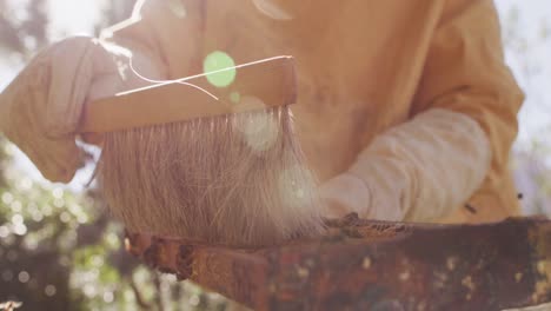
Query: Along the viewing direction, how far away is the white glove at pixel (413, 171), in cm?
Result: 121.5 centimeters
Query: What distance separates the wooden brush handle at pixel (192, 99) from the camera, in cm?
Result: 94.9 centimeters
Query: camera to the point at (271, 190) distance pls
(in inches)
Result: 38.4 inches
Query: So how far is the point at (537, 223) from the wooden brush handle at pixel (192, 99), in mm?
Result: 376 millimeters
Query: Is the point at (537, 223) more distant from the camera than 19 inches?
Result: yes
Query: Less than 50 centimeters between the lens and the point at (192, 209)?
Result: no
